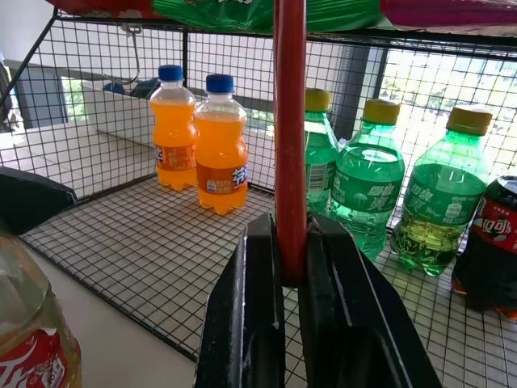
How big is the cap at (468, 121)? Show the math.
Real span ≈ 2.3 cm
Edge pixels: (466, 132), (472, 105)
Span in pixels = √((472 - 466)² + (132 - 105)²) = 28 px
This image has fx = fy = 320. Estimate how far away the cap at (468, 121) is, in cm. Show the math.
Distance = focal length · real span / span in pixels = 320 · 2.3 / 28 = 26.3 cm
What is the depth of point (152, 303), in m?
0.26
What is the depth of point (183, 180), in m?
0.44
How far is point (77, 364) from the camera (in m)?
0.13
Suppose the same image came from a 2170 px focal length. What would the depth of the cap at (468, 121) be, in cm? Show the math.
Distance = focal length · real span / span in pixels = 2170 · 2.3 / 28 = 178.2 cm
